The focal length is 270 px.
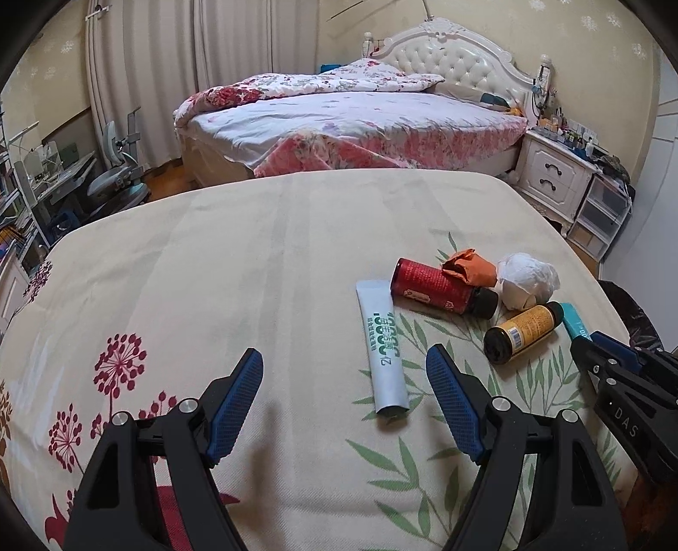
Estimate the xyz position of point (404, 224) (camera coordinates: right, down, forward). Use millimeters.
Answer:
(59, -46, 233)

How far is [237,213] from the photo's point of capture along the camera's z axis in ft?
0.829

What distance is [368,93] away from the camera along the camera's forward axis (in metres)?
1.141

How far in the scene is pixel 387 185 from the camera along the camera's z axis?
28.6cm

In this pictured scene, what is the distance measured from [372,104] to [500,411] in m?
1.025

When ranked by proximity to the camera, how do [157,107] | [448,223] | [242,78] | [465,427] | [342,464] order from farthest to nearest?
1. [242,78]
2. [157,107]
3. [448,223]
4. [342,464]
5. [465,427]

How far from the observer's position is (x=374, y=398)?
0.126 metres

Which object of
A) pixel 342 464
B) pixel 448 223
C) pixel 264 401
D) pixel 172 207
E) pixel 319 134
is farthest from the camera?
pixel 319 134

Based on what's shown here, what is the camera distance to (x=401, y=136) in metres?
0.620

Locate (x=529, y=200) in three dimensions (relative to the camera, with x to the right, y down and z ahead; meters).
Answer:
(1.283, -0.519, 1.397)

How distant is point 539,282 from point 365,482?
16.0 cm

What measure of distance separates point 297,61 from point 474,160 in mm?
2526

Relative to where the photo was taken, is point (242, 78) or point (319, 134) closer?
point (319, 134)

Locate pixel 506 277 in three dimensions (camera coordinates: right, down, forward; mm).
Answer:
(111, 1, 150)

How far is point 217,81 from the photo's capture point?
72.92 inches

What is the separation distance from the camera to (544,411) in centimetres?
10.7

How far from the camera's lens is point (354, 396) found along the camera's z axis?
12.7cm

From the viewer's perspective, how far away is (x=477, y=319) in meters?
0.158

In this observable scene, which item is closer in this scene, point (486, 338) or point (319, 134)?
point (486, 338)

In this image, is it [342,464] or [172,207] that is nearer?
[342,464]

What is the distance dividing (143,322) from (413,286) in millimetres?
196

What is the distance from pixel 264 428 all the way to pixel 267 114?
2.490ft

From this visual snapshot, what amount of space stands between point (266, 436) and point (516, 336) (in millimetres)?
146
